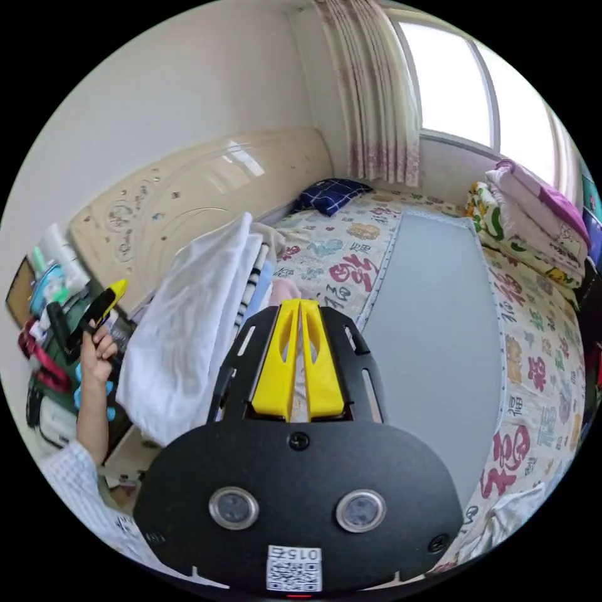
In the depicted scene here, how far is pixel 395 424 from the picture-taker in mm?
355

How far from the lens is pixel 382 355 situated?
0.489 metres

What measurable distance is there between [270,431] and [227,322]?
251 millimetres

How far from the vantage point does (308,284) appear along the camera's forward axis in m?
0.767

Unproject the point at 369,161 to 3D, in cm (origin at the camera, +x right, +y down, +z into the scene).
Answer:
(65.4, -138.2, 130.6)

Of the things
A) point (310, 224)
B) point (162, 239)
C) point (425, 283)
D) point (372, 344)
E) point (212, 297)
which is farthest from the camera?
point (310, 224)

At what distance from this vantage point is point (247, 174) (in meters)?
1.037

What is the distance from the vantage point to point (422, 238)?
84.8cm

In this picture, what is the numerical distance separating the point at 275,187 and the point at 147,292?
47.14 inches

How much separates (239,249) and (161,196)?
934 millimetres

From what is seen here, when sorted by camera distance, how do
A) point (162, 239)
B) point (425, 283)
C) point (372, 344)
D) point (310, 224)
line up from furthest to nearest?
point (310, 224) > point (162, 239) > point (425, 283) > point (372, 344)

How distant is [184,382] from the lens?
232 millimetres

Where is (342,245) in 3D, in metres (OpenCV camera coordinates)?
(0.220, -0.321, 0.909)

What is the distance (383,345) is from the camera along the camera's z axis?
0.509 metres

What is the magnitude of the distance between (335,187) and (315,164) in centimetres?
42.8

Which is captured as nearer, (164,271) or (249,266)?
(249,266)

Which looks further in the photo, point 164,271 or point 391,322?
point 164,271

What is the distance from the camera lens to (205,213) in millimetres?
923

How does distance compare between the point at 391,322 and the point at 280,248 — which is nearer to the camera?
the point at 391,322

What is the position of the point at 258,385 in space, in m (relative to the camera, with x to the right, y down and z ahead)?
(-0.018, 0.033, 0.067)

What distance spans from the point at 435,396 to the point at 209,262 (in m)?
0.641

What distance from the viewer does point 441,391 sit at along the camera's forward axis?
0.371 m

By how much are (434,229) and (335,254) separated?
2.416ft
